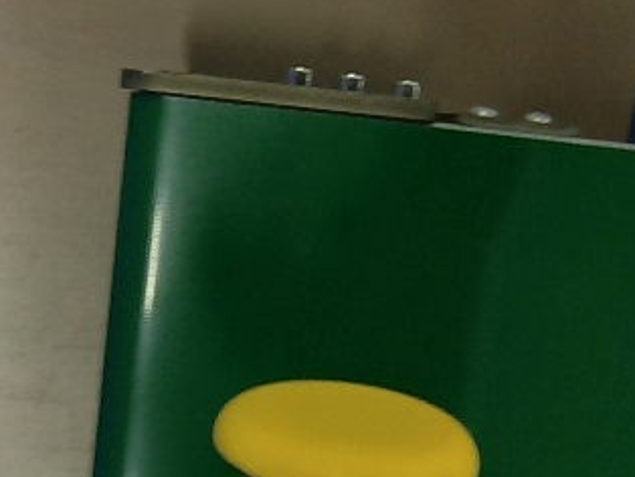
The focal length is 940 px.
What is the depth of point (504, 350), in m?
0.254
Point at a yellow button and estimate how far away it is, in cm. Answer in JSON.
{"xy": [314, 437], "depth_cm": 14.5}
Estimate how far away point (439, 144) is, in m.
0.244
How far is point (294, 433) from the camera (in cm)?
14.6
